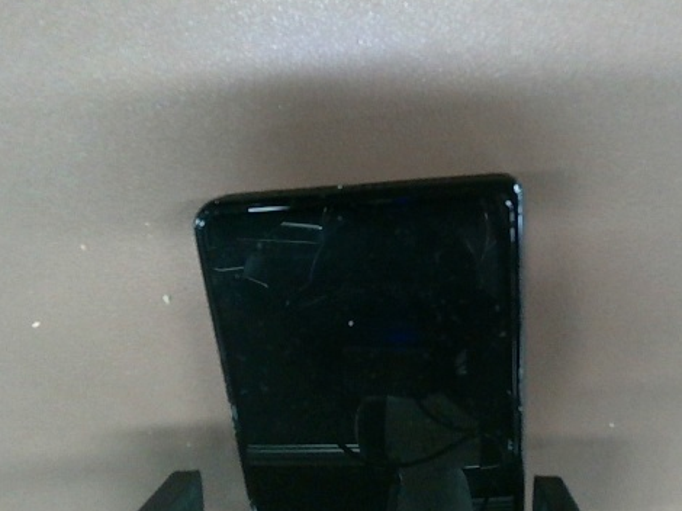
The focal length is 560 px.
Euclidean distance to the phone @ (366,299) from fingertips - 2.7 inches
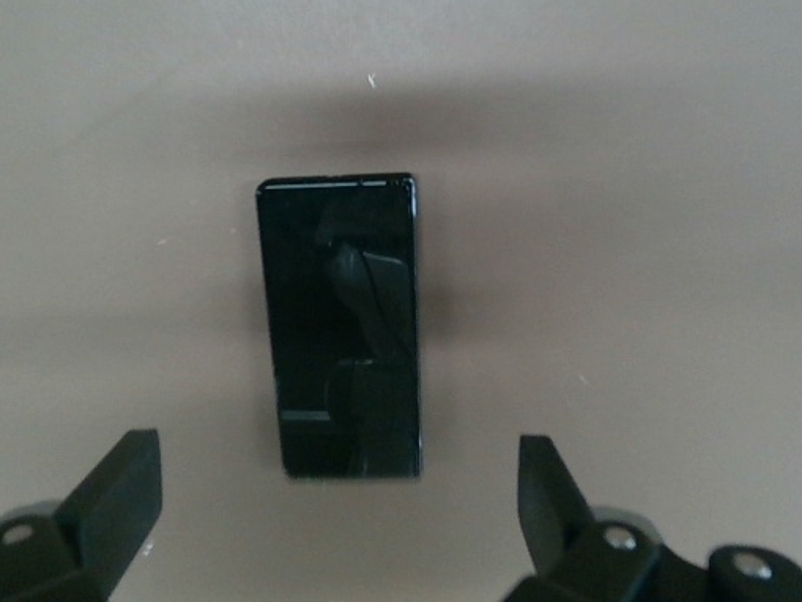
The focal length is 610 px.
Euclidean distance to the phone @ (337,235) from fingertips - 4.6 inches
